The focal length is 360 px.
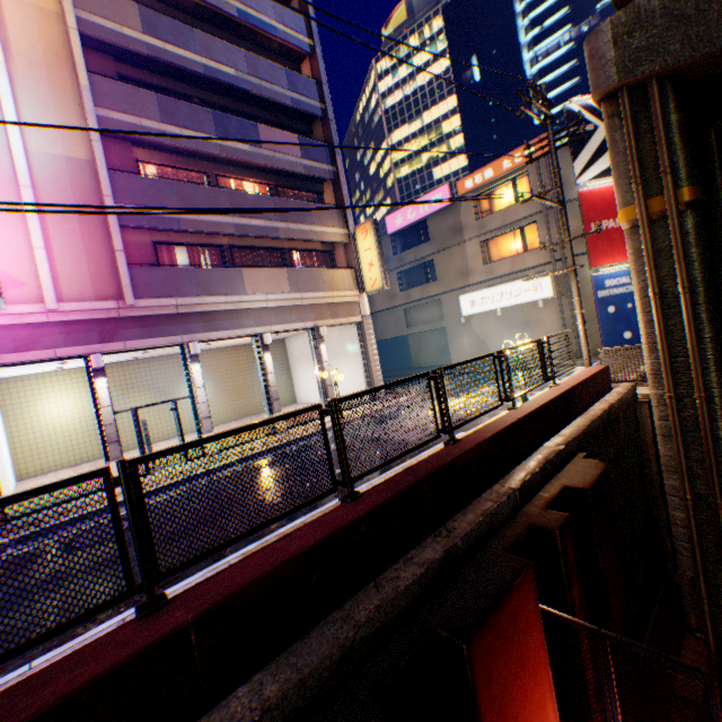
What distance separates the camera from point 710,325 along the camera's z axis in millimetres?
8359

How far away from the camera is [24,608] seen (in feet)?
18.9

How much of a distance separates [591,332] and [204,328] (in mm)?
19961

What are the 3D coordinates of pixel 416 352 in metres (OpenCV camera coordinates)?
(5.43, -0.82, 35.12)

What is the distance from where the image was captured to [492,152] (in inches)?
1961

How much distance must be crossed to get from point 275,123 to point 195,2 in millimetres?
4974

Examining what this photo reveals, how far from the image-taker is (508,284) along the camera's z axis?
22.9 m

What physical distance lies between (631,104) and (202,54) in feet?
49.5

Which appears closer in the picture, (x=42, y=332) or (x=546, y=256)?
(x=42, y=332)

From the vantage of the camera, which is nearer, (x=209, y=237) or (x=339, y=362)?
(x=209, y=237)

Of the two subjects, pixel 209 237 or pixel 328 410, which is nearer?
pixel 328 410

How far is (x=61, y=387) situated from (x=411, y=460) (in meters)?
16.5

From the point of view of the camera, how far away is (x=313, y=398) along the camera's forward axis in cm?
2314

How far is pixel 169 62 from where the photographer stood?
13359 millimetres

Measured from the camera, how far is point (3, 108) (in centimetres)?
1007

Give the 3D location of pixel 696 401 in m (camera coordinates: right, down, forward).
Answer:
(7.82, 0.93, 8.41)

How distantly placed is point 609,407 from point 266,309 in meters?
12.4

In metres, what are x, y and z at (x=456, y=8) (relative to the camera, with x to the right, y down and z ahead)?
(13.27, -49.07, 50.25)

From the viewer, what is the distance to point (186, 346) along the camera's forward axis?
1312cm

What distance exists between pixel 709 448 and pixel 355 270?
14667mm

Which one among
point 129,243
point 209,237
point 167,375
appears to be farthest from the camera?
point 167,375

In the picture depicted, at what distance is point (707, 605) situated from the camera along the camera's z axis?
352 inches

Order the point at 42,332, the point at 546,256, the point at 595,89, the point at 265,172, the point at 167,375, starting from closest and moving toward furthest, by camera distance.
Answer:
the point at 595,89 < the point at 42,332 < the point at 265,172 < the point at 167,375 < the point at 546,256
